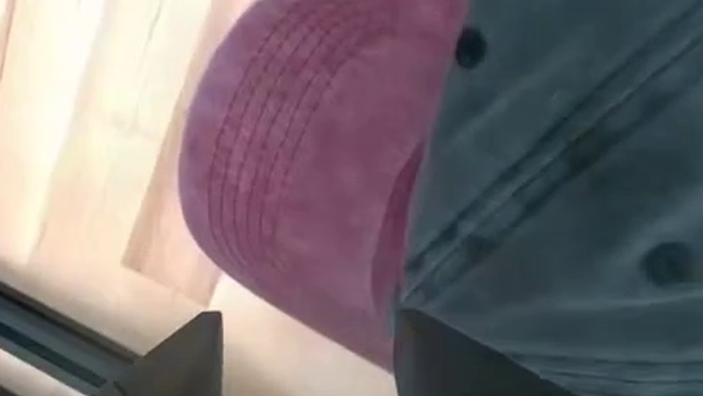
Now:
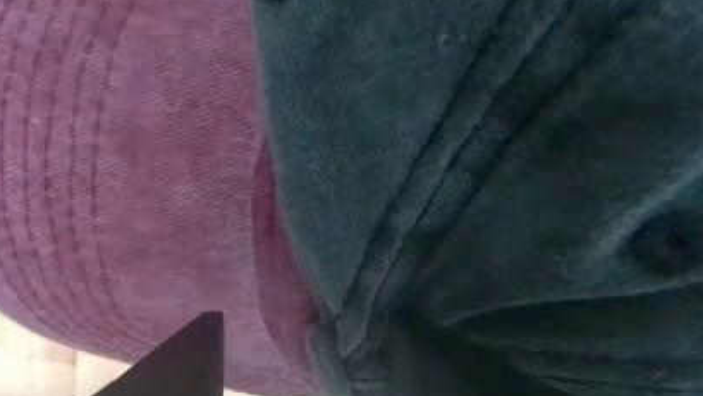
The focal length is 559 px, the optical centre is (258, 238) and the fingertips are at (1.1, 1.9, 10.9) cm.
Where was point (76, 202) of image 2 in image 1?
[278, 163]
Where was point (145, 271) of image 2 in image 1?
[304, 219]
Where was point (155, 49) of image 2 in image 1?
[358, 83]
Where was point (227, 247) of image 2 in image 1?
[364, 218]
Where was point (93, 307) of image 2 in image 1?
[257, 236]
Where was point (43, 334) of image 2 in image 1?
[207, 252]
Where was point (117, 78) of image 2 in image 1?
[329, 94]
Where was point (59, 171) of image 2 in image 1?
[274, 141]
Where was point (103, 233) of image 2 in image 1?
[287, 187]
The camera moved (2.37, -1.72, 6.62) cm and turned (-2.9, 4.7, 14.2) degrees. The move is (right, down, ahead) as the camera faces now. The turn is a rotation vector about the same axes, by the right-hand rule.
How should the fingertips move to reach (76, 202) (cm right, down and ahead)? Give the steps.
Same point in image 1: (278, 163)
Lens distortion: small
Without the rotation = (278, 163) rotated by (2.9, -4.7, -14.2) degrees = (210, 137)
Shift in x = 210 - 76 = 134 px
Pixels from centre = 210 - 258 = -48 px
Depth = (focal length × move right - pixels from centre × move ahead) / shift = (559 × 2.37 - (-48) × 6.62) / 134 = (1324.83 - (-317.76)) / 134 = 1642.59 / 134 = 12.3 cm
Right of the camera = (x - centre x) × depth / focal length = (76 - 258) × 12.3 / 559 = -4.0 cm
Down from the camera = (y - centre y) × depth / focal length = (202 - 238) × 12.3 / 559 = -0.8 cm
From the fingertips = (right, down, depth) - fingertips = (-4.0, -0.8, 12.3) - (1.1, 1.9, 10.9) = (-5.1, -2.7, 1.4) cm
Between the fingers? no
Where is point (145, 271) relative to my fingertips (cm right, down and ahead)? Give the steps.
Same point in image 1: (304, 219)
Lens distortion: small
Without the rotation = (304, 219) rotated by (2.9, -4.7, -14.2) degrees = (249, 186)
Shift in x = 249 - 145 = 104 px
Pixels from centre = 249 - 258 = -9 px
Depth = (focal length × move right - pixels from centre × move ahead) / shift = (559 × 2.37 - (-9) × 6.62) / 104 = (1324.83 - (-59.58)) / 104 = 1384.41 / 104 = 13.3 cm
Right of the camera = (x - centre x) × depth / focal length = (145 - 258) × 13.3 / 559 = -2.7 cm
Down from the camera = (y - centre y) × depth / focal length = (271 - 238) × 13.3 / 559 = 0.8 cm
From the fingertips = (right, down, depth) - fingertips = (-2.7, 0.8, 13.3) - (1.1, 1.9, 10.9) = (-3.8, -1.1, 2.4) cm
Between the fingers? no
